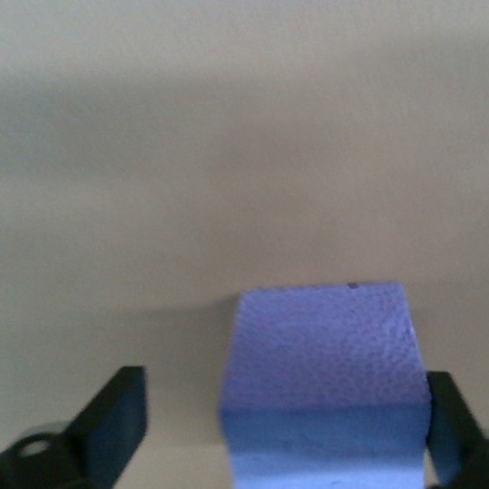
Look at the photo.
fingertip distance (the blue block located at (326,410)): 1.4 in
